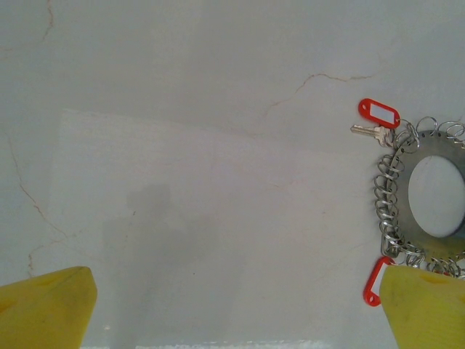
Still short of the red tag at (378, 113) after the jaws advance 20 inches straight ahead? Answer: No
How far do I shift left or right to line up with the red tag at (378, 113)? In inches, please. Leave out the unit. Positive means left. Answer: -5.7
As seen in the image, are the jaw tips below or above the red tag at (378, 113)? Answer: Below
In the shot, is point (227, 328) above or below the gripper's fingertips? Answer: Below
